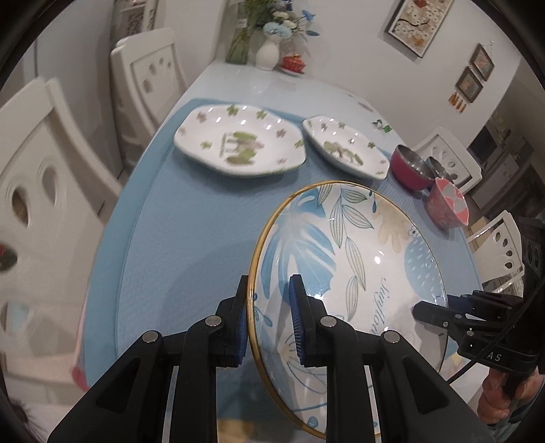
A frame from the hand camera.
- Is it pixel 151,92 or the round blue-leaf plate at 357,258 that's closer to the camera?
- Should be the round blue-leaf plate at 357,258.
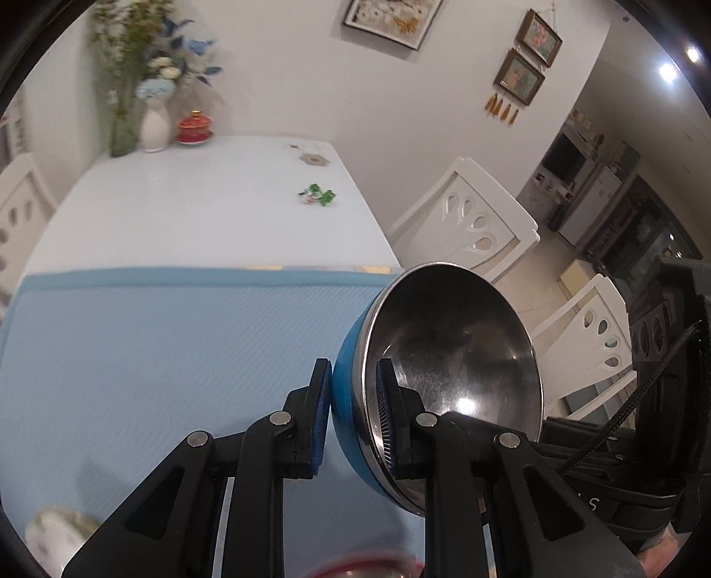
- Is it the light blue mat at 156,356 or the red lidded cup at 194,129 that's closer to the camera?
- Should be the light blue mat.
